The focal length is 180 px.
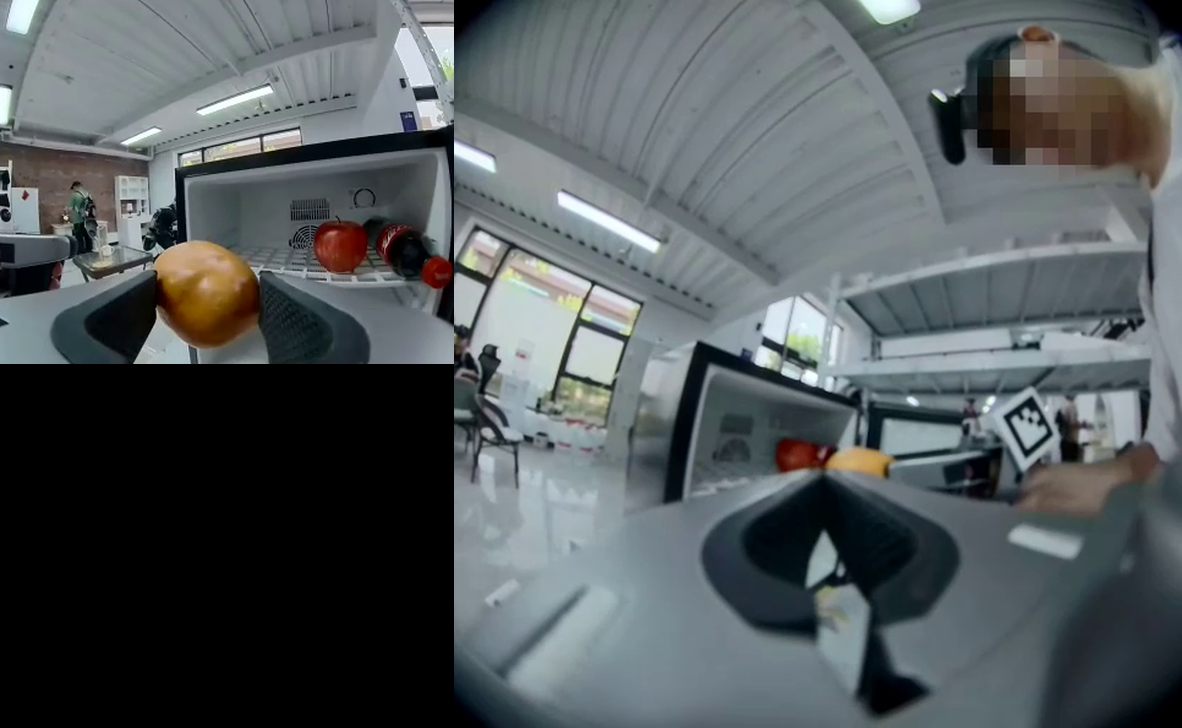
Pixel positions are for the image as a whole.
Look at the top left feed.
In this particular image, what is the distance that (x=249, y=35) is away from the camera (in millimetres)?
1736

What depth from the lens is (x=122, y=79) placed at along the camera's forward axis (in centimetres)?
214.0

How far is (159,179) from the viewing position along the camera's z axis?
4.981 m

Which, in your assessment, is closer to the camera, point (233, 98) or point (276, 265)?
point (276, 265)

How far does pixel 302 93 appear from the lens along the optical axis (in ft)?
10.286

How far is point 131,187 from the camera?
4.621m

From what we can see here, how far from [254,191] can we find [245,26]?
2021 mm

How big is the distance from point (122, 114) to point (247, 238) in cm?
365.3

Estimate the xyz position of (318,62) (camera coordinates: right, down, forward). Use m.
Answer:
(1.316, -1.659, 2.216)

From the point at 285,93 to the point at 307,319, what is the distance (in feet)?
11.909

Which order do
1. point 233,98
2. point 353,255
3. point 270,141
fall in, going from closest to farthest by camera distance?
point 353,255 → point 233,98 → point 270,141

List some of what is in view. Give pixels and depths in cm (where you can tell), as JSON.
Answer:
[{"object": "red apple", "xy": [340, 247], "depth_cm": 21.9}, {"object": "red cap", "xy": [437, 272]}, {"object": "small black fridge", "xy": [305, 196], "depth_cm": 41.3}, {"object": "yellow-orange round fruit", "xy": [208, 291], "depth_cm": 9.7}]

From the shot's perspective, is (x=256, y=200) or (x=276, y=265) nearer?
(x=276, y=265)

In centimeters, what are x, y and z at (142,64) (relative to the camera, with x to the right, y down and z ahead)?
(-103.9, -149.6, 195.1)

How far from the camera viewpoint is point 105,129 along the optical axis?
3526mm

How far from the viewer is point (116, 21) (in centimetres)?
124.4

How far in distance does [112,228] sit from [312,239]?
5067 mm

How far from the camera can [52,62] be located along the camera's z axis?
1.395 m
